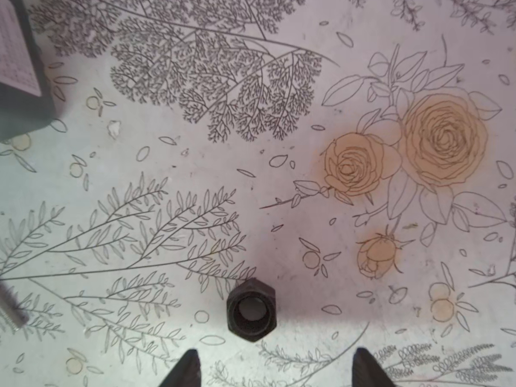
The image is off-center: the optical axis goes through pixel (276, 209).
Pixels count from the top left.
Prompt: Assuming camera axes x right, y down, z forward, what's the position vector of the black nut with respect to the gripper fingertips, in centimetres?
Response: (-1.1, -1.2, 2.9)

